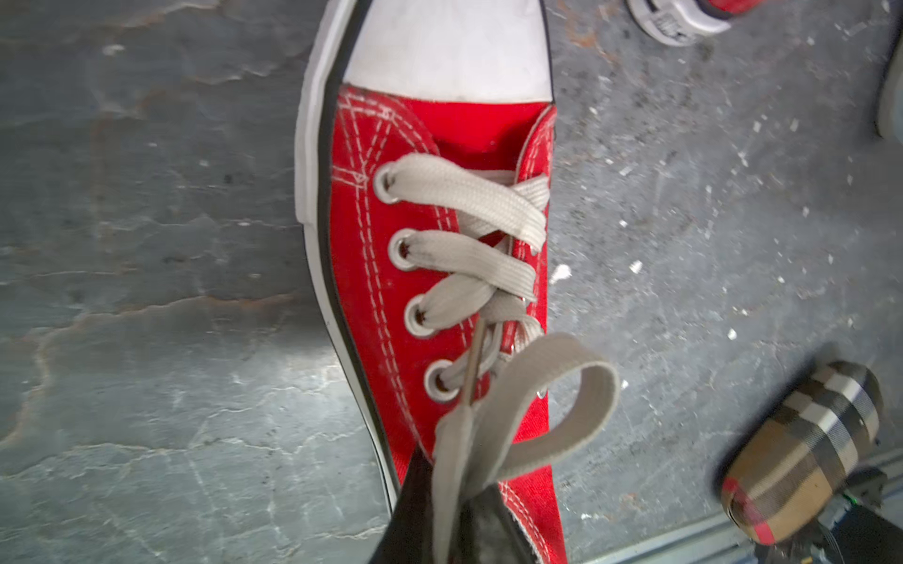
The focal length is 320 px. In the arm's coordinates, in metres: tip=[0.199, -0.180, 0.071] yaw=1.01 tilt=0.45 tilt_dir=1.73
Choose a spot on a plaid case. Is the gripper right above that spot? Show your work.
Plaid case: at (801, 455)
Going straight down, the gripper lands at: (408, 361)
Gap right in the picture ≈ 0.284 m
Gap up in the picture ≈ -0.103 m
Picture right, in the arm's axes = (cos(yaw), sin(yaw)) = (cos(1.01), sin(1.01)) = (0.532, 0.847)
Picture up, in the arm's axes = (-sin(yaw), cos(yaw)) = (-0.847, 0.532)
Move = gap right × picture right + gap up × picture up = 0.284 × (0.532, 0.847) + (-0.103) × (-0.847, 0.532) = (0.238, 0.186) m
New position = tip + move = (0.199, -0.180) + (0.238, 0.186) = (0.437, 0.006) m
Distance to move = √(0.238² + 0.186²) = 0.302 m
Lined up (within 0.02 m)? 0.302 ≥ 0.02, so no
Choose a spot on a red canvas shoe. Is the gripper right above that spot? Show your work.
Red canvas shoe: at (424, 137)
Going straight down, the gripper lands at: (408, 361)
Gap right in the picture ≈ -0.006 m (measured in the arm's xy plane; from this camera angle, the point appears right of the landing spot)
Gap up in the picture ≈ 0.083 m
Picture right, in the arm's axes = (cos(yaw), sin(yaw)) = (cos(1.01), sin(1.01)) = (0.532, 0.847)
Picture up, in the arm's axes = (-sin(yaw), cos(yaw)) = (-0.847, 0.532)
Move = gap right × picture right + gap up × picture up = -0.006 × (0.532, 0.847) + 0.083 × (-0.847, 0.532) = (-0.073, 0.039) m
New position = tip + move = (0.199, -0.180) + (-0.073, 0.039) = (0.126, -0.141) m
Distance to move = √((-0.073)² + 0.039²) = 0.083 m
Lined up (within 0.02 m)? 0.083 ≥ 0.02, so no
